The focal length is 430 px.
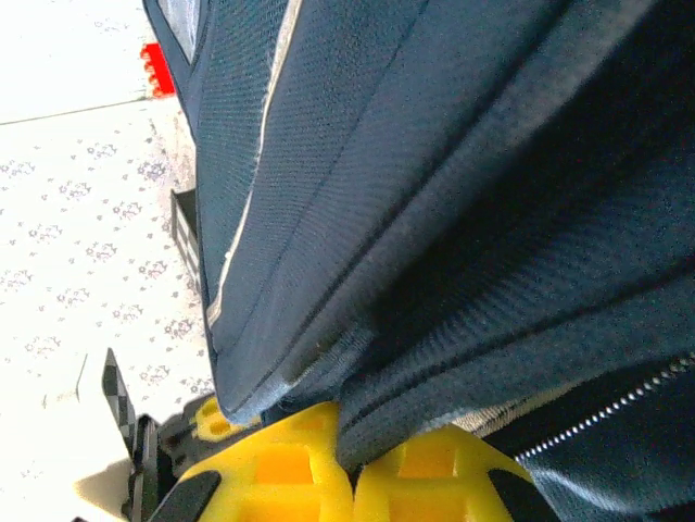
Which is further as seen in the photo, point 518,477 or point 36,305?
point 36,305

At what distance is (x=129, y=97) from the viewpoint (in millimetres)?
780

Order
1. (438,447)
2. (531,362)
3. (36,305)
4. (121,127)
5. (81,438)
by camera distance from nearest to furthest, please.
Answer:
(531,362) → (438,447) → (81,438) → (36,305) → (121,127)

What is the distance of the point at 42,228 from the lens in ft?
2.293

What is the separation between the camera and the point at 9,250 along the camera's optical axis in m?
0.673

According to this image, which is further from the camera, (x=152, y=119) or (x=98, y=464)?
(x=152, y=119)

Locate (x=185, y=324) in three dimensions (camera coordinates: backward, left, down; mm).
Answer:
(-766, 297, 114)

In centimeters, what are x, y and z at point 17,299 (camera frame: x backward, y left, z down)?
(-66.6, 52.6, 6.0)

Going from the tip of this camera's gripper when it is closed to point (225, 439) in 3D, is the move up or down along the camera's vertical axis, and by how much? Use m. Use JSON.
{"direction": "down", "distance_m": 0.055}

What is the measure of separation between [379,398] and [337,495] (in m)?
0.015

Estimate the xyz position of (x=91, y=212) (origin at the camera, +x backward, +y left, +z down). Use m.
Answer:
(-0.735, 0.449, -0.085)

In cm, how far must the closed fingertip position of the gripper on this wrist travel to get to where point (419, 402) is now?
3.9

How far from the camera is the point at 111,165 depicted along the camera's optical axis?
0.762m

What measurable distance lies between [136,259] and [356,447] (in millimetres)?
783

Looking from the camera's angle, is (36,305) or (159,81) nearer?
(159,81)

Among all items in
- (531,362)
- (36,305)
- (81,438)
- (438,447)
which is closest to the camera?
(531,362)

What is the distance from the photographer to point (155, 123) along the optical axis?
0.743m

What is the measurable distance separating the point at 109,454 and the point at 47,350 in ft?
2.001

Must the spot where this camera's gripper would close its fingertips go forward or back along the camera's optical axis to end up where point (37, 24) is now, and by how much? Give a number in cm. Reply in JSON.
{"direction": "forward", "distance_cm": 45.4}

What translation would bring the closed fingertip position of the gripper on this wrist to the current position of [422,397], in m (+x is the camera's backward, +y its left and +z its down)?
(0.034, -0.009, -0.017)

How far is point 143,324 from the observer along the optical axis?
73.8cm

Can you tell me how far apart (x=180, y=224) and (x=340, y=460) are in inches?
26.11

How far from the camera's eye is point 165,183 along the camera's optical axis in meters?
0.796

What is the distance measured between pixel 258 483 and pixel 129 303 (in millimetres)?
767

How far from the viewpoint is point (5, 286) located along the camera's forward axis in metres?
0.663

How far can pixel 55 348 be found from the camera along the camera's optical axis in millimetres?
676

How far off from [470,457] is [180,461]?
199 mm
